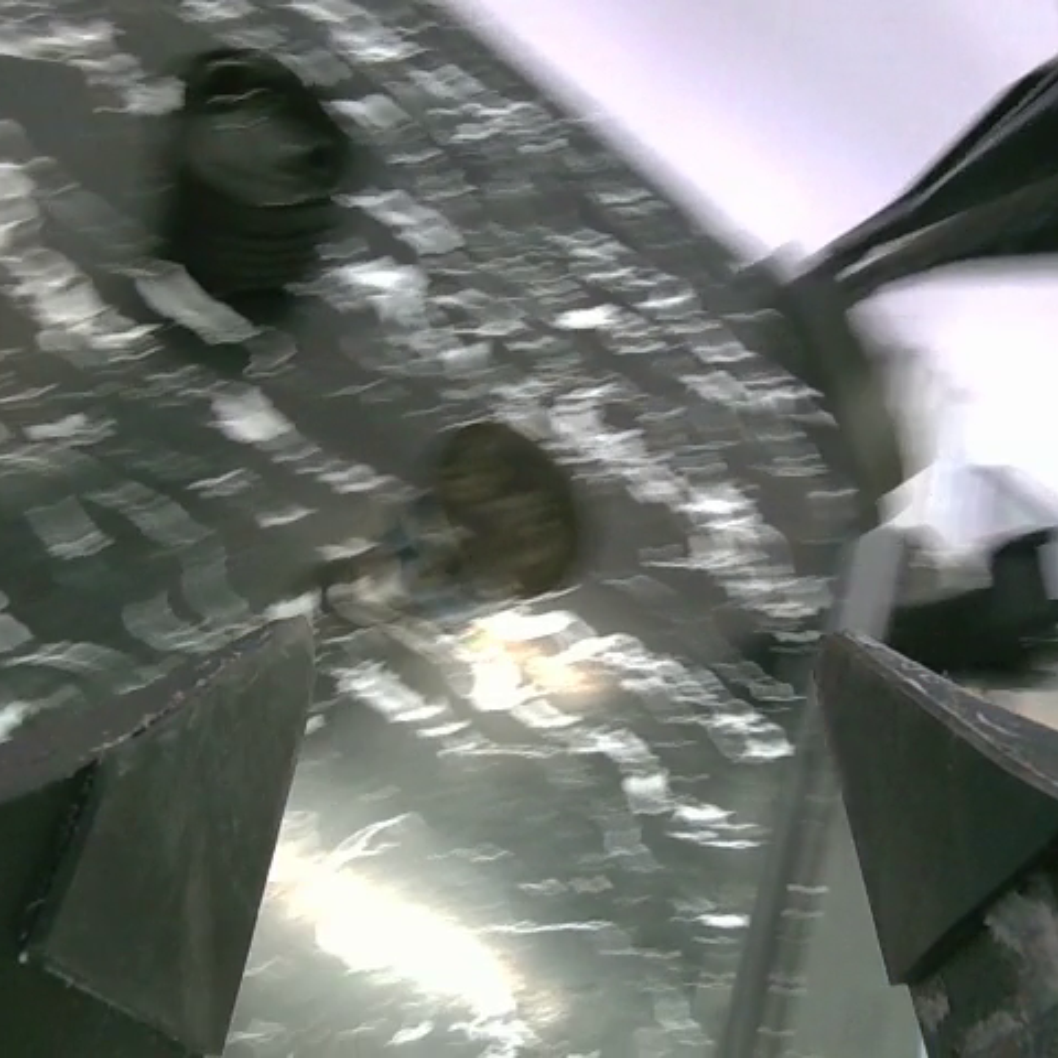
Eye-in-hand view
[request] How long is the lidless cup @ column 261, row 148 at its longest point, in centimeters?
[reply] 11.5cm
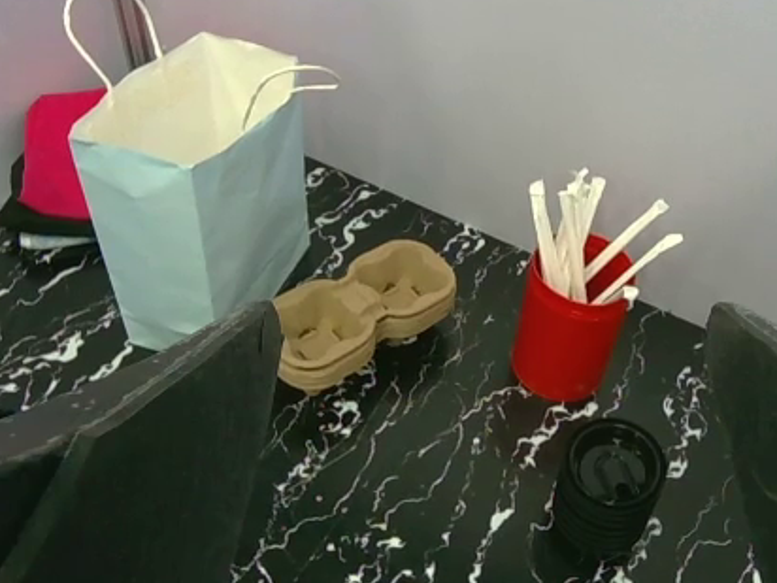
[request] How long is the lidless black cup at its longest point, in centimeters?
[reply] 12.2cm
